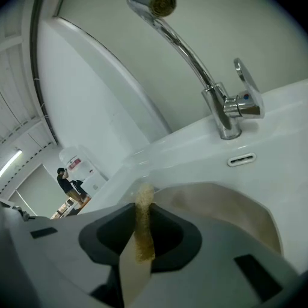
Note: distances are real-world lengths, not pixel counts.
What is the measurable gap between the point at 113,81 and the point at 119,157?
415 mm

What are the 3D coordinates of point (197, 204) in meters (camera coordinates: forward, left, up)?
(0.191, -0.105, -0.118)

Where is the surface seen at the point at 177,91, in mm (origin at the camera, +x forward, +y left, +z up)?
(331, -99, 252)

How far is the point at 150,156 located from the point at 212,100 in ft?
0.882

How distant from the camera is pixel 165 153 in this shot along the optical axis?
302 millimetres

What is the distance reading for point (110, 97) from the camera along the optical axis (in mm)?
301

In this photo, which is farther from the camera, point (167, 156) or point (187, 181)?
point (167, 156)

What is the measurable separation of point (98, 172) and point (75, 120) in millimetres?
648

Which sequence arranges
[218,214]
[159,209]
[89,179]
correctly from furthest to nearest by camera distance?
[89,179] → [218,214] → [159,209]

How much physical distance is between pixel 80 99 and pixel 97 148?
0.383 metres

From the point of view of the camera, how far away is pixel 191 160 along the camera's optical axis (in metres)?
0.201

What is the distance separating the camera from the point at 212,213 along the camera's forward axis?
0.160 m

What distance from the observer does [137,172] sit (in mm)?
355

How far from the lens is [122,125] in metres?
0.366

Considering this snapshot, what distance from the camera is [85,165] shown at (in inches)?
36.07

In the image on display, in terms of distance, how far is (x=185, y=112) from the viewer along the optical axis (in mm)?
369

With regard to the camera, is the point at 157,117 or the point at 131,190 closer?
the point at 131,190

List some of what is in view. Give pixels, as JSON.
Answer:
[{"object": "distant person", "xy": [65, 179]}]
